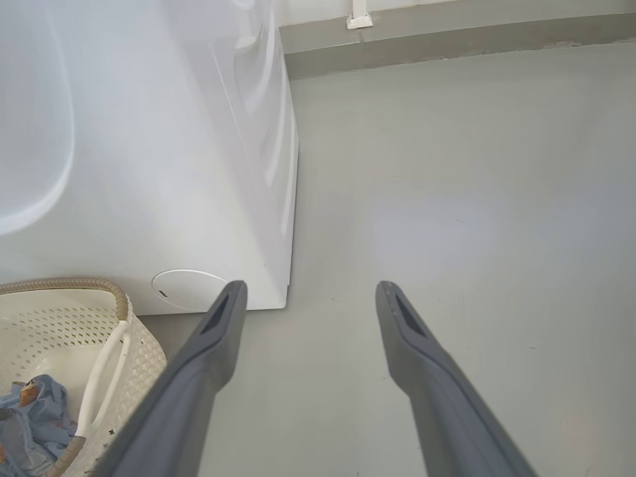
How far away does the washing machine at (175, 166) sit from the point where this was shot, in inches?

9.6

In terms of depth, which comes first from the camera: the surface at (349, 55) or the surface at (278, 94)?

surface at (278, 94)

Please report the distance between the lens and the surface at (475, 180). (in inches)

22.6

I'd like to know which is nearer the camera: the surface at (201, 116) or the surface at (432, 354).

surface at (432, 354)

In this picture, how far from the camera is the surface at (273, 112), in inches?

16.4

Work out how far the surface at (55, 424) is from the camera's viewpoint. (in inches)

14.0

